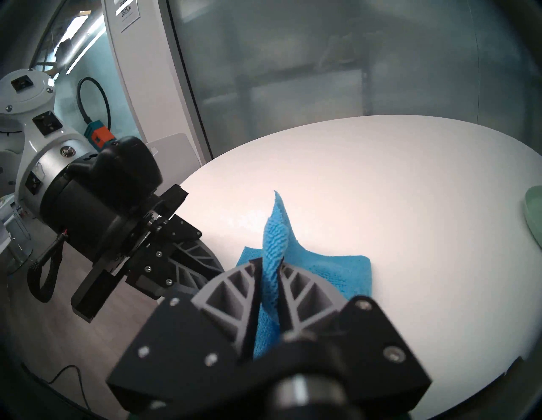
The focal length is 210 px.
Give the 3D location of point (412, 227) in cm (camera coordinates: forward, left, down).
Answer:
(22.5, -16.9, 2.7)

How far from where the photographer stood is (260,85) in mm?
955

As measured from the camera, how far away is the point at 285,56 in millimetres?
842

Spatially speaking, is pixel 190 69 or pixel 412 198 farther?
pixel 190 69

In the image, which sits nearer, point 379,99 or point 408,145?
point 408,145

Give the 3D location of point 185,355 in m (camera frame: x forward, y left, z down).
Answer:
(0.047, 0.021, 0.038)

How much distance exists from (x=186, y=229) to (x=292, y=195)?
0.662 feet

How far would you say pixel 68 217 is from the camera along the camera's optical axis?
12.5 centimetres

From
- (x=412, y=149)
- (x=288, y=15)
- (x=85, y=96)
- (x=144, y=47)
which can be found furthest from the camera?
(x=85, y=96)

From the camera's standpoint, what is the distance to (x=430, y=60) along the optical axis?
620 mm

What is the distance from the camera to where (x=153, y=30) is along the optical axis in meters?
0.905

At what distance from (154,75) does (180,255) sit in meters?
1.311

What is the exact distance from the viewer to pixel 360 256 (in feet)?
0.645

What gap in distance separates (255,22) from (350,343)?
1.128 meters

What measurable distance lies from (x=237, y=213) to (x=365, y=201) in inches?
7.66

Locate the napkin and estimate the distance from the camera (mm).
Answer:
(274,232), 116 mm

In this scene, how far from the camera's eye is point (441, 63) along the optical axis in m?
0.604

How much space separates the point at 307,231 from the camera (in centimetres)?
26.1
